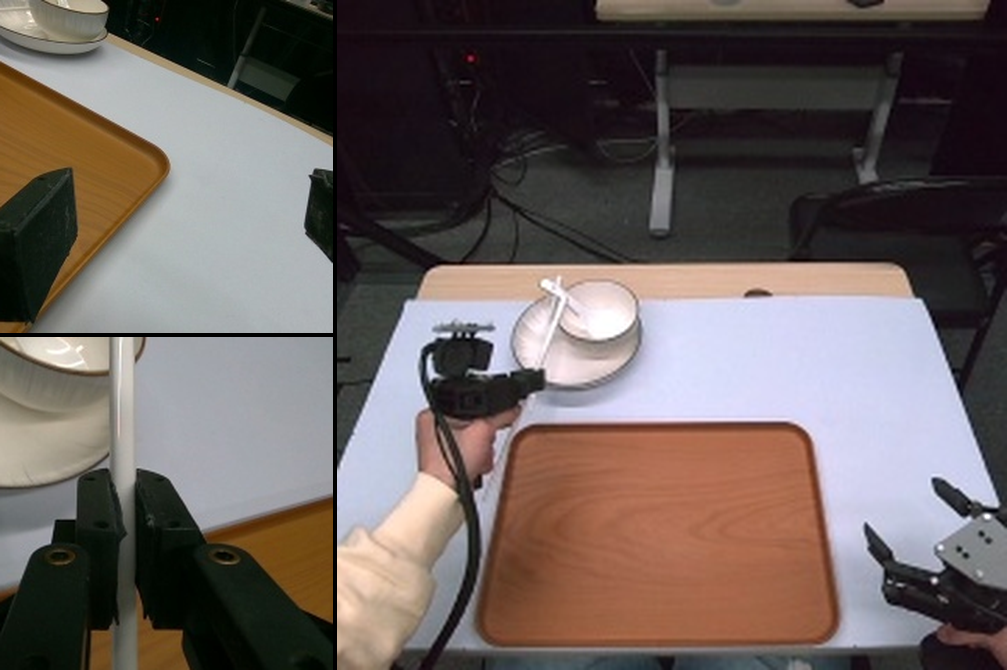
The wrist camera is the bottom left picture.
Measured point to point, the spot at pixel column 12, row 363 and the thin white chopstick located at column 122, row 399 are 117 mm apart.
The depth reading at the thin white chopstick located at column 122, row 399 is 99 mm.
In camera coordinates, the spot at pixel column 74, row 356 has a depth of 250 mm.
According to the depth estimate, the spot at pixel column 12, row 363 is 182 mm from the camera.
